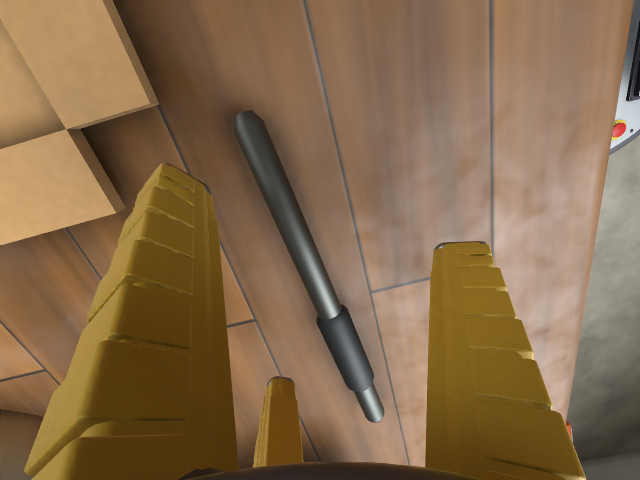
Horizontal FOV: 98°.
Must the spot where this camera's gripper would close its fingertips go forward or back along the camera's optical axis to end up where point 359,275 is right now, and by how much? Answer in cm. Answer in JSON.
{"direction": "forward", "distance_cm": 4.3}

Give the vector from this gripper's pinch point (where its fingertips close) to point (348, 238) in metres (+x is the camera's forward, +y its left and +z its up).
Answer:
(0.032, -0.022, 0.024)

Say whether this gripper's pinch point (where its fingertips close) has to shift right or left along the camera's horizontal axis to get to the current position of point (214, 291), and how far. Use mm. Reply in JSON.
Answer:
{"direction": "left", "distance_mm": 22}

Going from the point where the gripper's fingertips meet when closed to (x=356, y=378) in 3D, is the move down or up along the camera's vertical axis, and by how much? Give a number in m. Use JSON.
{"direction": "down", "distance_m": 0.070}

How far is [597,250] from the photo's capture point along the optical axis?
110.8 cm

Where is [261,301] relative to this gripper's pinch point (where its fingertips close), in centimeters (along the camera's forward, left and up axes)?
(4.9, 3.4, -1.8)

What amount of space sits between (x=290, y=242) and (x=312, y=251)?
0.014m

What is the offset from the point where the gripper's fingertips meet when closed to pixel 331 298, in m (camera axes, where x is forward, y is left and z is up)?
(0.032, -0.012, -0.012)

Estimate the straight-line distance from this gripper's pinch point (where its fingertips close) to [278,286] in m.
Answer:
0.050

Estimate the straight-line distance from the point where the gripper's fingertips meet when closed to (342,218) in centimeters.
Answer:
4.8

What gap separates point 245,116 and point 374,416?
217 millimetres

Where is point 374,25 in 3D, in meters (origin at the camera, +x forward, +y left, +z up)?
(0.124, -0.025, 0.097)

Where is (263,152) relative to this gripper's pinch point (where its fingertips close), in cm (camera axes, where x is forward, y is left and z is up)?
(-0.4, 2.2, 6.4)

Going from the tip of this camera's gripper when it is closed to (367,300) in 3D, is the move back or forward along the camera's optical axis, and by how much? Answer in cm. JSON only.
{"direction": "forward", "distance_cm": 5.1}

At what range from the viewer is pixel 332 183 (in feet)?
0.500

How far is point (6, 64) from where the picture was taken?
0.117 meters

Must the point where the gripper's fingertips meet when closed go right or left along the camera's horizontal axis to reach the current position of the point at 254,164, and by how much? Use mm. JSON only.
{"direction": "left", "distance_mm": 26}

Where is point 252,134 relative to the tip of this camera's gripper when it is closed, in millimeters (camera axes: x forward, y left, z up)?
(-7, 26, 71)

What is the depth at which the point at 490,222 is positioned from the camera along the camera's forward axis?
0.542ft
